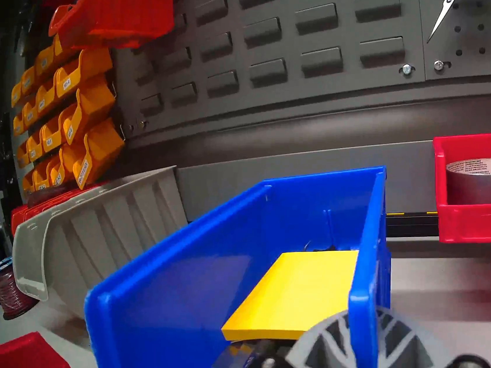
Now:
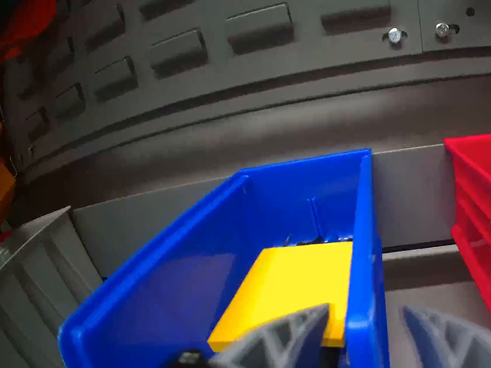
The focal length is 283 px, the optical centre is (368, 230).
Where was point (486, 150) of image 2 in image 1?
[463, 145]
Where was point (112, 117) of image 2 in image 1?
[217, 110]
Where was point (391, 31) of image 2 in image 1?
[404, 66]
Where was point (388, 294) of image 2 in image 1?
[395, 260]
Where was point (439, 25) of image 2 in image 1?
[436, 62]
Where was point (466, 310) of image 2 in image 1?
[451, 273]
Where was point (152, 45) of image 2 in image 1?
[251, 65]
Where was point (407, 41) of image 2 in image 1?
[415, 73]
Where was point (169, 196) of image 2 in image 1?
[251, 164]
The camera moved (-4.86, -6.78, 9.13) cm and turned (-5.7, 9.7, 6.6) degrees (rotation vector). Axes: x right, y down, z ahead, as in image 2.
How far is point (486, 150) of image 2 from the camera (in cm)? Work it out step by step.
In image 1: (463, 145)
Lens distortion: small
With the camera's turn undone = (463, 145) rotated by (5.7, -9.7, -6.6) degrees = (403, 109)
Disparity in x = 403 - 486 = -83 px
Pixels from centre = 403 - 368 = 35 px
Depth = (focal length * move right - pixels from centre * move ahead) / disparity = (283 * (-4.86) - 35 * 9.13) / (-83) = (-1375.38 - 319.55) / (-83) = -1694.93 / (-83) = 20.4 cm
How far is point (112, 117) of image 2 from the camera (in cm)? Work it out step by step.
In image 1: (217, 110)
Lens distortion: too large to triangulate
Depth ≈ 22.1 cm
